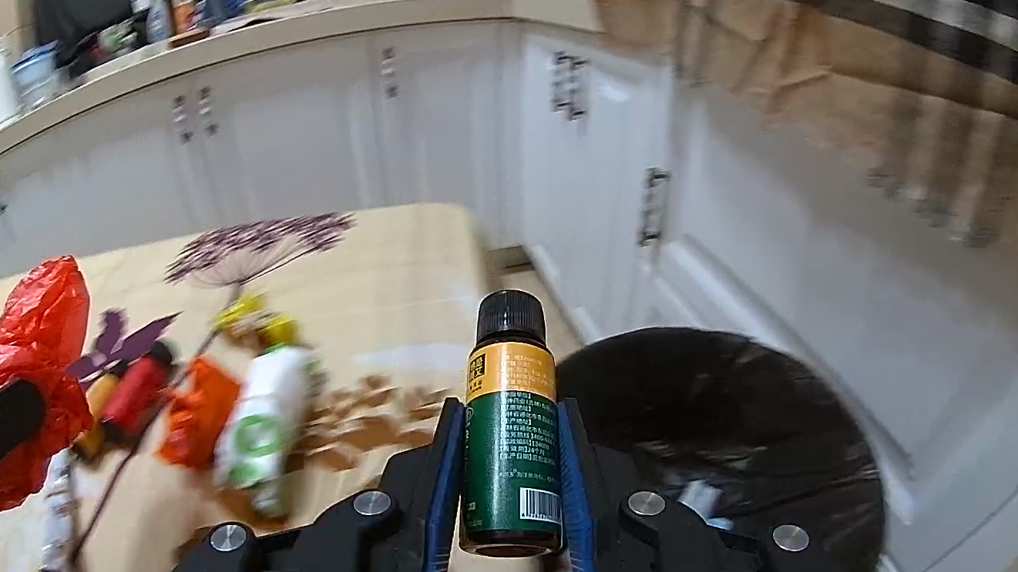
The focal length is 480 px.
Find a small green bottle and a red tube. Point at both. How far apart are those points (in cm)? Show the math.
Small green bottle: at (511, 439), depth ≈ 10.1 cm
Red tube: at (137, 389), depth ≈ 20.0 cm
Offset across the image ≈ 21.0 cm
Depth offset = 20.0 - 10.1 = 9.9 cm
Distance = √(offset across the image² + depth offset²) = √(21.0² + 9.9²) = 23.2 cm
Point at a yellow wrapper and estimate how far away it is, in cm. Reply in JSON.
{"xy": [257, 320], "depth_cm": 24.3}
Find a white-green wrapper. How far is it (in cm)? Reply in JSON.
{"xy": [264, 424], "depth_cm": 17.6}
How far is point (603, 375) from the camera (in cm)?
36.5
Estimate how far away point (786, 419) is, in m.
0.34
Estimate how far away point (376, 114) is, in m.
1.01
